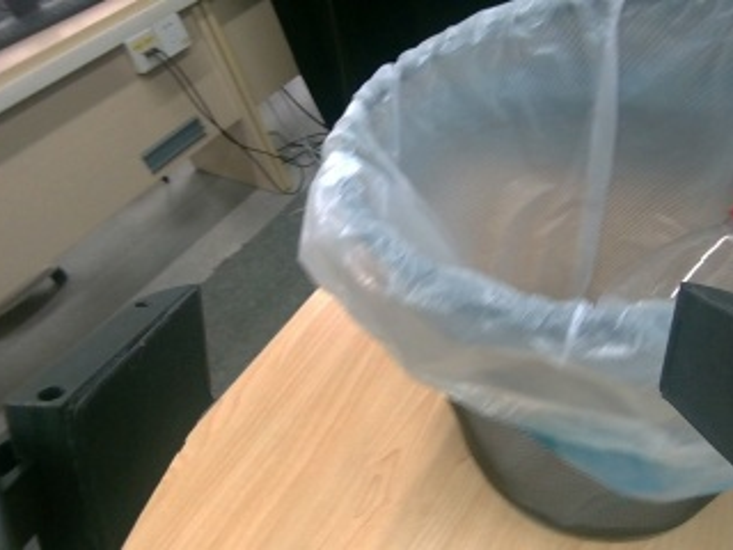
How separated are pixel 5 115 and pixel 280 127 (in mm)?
912

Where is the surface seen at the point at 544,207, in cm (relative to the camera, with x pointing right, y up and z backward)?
(12.9, 4.9, -35.6)

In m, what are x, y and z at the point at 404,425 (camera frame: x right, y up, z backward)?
(0.033, -0.127, -0.421)

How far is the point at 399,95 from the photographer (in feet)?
0.86

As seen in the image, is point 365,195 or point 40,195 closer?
point 365,195

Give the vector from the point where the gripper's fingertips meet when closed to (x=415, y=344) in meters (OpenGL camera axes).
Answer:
(0.004, -0.017, -0.058)

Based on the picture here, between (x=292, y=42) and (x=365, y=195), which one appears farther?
(x=292, y=42)

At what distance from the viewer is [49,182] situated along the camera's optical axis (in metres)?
1.26

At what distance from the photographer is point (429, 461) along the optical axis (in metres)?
0.39

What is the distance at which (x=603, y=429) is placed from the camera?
0.16 metres

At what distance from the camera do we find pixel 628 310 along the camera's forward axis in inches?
5.26

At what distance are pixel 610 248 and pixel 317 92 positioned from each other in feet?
4.05

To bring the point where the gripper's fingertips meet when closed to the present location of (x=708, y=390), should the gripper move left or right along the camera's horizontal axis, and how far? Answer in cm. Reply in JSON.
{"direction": "right", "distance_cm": 4.4}

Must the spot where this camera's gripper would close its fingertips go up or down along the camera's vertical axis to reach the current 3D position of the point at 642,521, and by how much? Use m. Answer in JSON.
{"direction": "down", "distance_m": 0.144}

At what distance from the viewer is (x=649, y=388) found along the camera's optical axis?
0.13 metres

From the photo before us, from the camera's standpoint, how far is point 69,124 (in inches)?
48.83

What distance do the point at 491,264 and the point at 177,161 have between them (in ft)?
4.40

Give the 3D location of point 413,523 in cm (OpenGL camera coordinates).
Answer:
(3.5, -18.4, -36.6)

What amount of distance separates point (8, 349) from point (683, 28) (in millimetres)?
1957

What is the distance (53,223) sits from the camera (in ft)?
4.26

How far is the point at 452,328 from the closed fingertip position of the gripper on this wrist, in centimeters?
4.3

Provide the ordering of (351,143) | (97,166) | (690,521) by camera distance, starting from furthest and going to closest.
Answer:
(97,166) > (690,521) > (351,143)

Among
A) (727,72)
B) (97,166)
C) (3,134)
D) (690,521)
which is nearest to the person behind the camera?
(727,72)

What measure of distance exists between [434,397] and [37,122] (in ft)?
4.00

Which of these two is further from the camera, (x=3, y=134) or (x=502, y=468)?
(x=3, y=134)

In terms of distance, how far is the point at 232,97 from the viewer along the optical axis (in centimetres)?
154.3

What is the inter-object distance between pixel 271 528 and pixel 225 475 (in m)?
0.07
